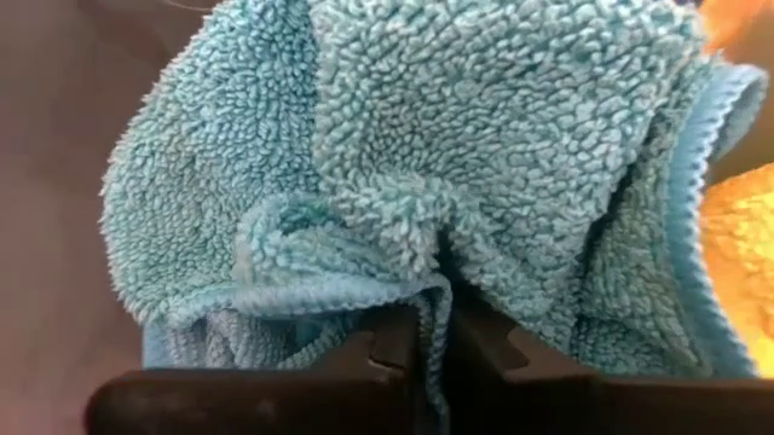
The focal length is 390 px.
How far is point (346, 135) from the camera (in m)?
0.077
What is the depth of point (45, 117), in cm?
15.5
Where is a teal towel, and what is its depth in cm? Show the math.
Location: (485, 169)
Edge pixels: (102, 217), (697, 217)
Apparent size = 697 − 102 = 595 px
Real size ≈ 13.1 cm
Depth = focal length × real size ÷ apparent size = 390 × 13.1 ÷ 595 = 8.6 cm
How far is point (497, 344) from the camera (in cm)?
6.6
